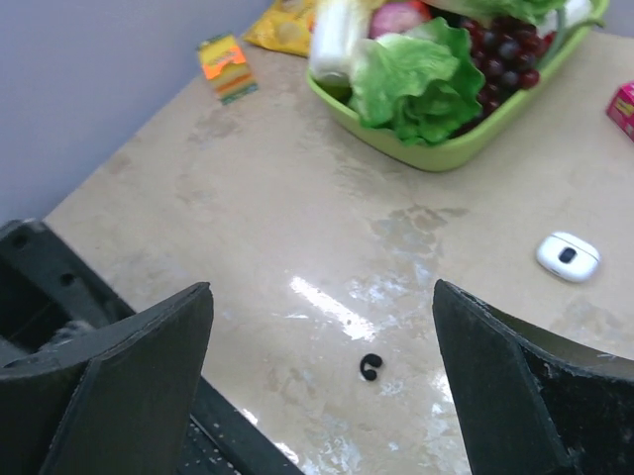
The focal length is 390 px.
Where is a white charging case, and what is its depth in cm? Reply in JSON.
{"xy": [565, 254], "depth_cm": 39.1}
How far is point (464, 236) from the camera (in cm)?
45.2
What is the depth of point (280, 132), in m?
0.611
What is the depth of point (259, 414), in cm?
40.8
